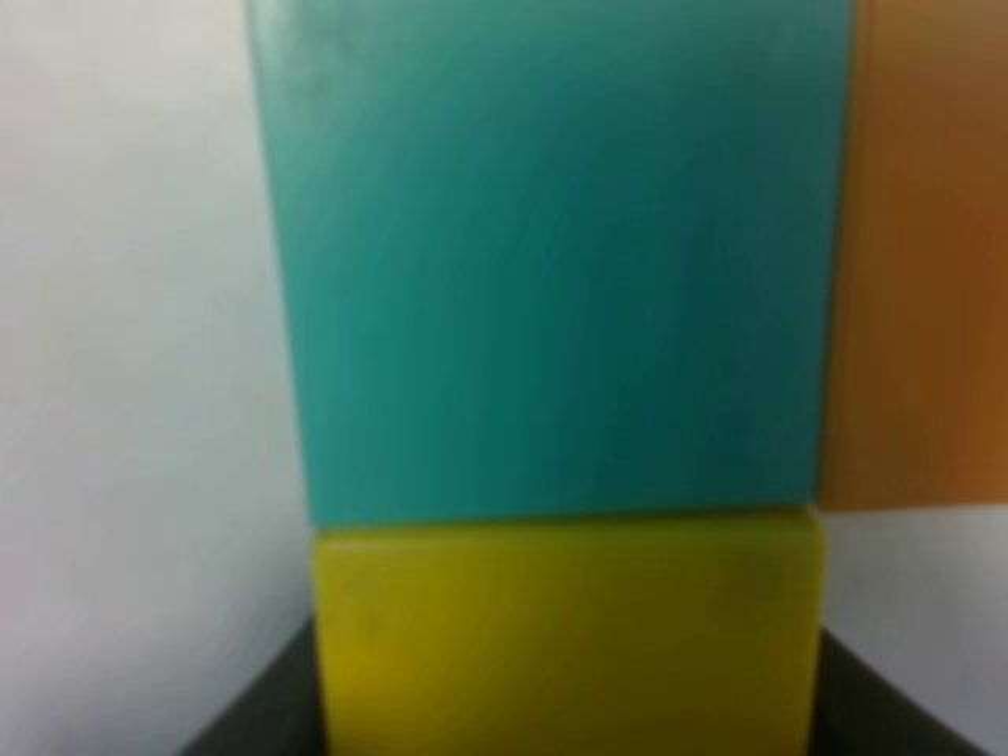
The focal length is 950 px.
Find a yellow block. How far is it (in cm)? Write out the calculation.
Pixel: (646, 637)
Edges: (318, 632), (818, 632)
Span in pixels = 818 - 318 = 500 px
Physical span ≈ 4.3 cm
Distance = focal length · physical span / span in pixels = 950 · 4.3 / 500 = 8.2 cm
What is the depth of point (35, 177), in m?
0.10
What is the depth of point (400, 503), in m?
0.08
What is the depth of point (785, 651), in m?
0.08
